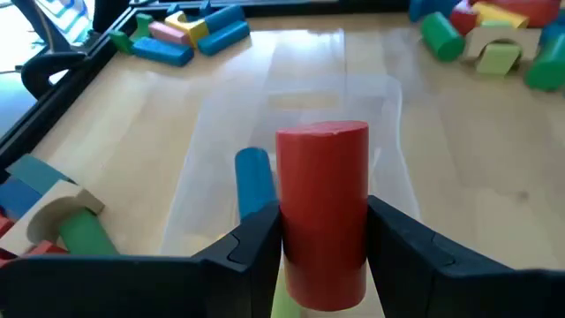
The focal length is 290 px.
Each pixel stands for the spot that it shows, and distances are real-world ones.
distance from the spot at pixel (113,201) to the spot at pixel (227,32) is roughly 26.8 centimeters
Checking the spot at pixel (34,230) against the spot at pixel (227,32), the farther from the camera turns out to be the spot at pixel (227,32).
In this image, the spot at pixel (67,30) is behind the spot at pixel (396,124) by roughly 190.7 centimeters.
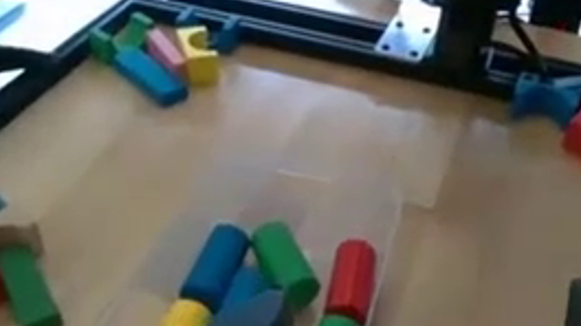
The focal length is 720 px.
distance from the spot at pixel (144,190) to the spot at pixel (238,18) is roughly 27.9 centimeters
Checking the spot at pixel (210,49) against the spot at pixel (408,172), the farther from the camera turns out to be the spot at pixel (210,49).
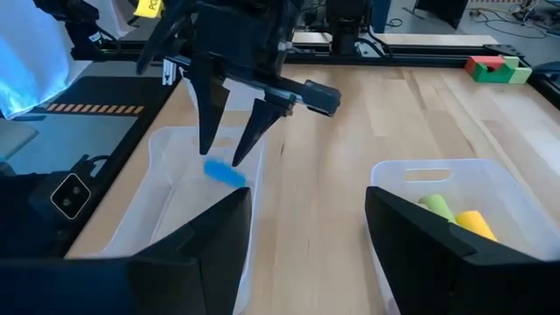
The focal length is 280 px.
distance from the spot at pixel (59,199) to the spot at pixel (493,206) is roughly 49.5 centimeters
Checking the spot at pixel (59,199) against the spot at pixel (293,46), the farther from the camera turns out to be the spot at pixel (293,46).
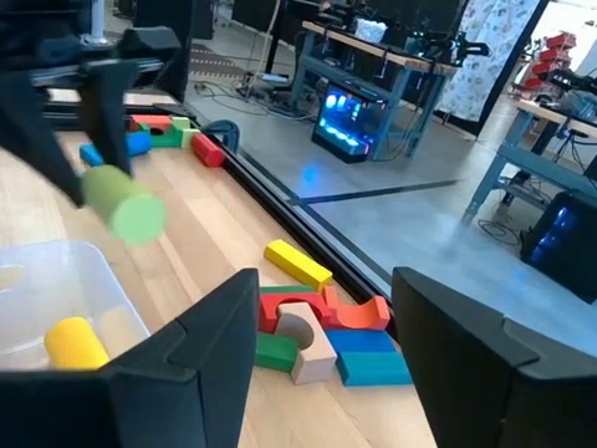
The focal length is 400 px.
distance from the spot at pixel (408,378) to the spot at pixel (571,44) is roughly 477.6 centimeters
Checking the spot at pixel (465,273) against the spot at pixel (350,188), the farther from the camera turns out to be the spot at pixel (350,188).
